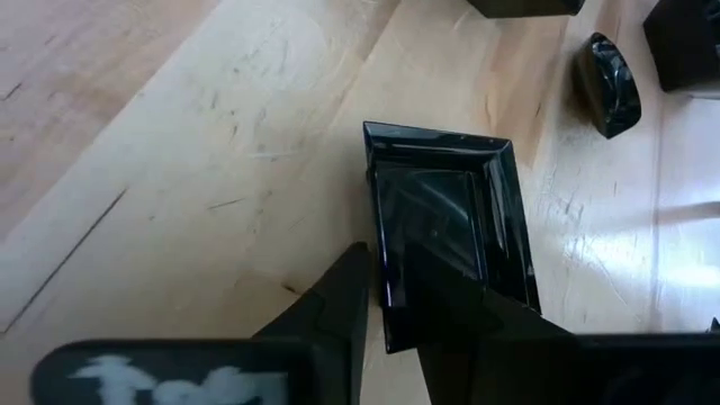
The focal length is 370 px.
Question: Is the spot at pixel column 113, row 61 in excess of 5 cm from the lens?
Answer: Yep

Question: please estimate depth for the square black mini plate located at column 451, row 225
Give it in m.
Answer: It's roughly 0.115 m from the lens.

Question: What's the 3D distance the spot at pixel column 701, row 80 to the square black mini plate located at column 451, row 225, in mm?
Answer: Around 229 mm, point to point.

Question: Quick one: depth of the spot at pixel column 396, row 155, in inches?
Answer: Close to 4.3 in.

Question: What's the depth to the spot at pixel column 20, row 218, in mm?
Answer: 81 mm, roughly.

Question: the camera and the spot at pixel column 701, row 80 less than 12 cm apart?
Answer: Nope

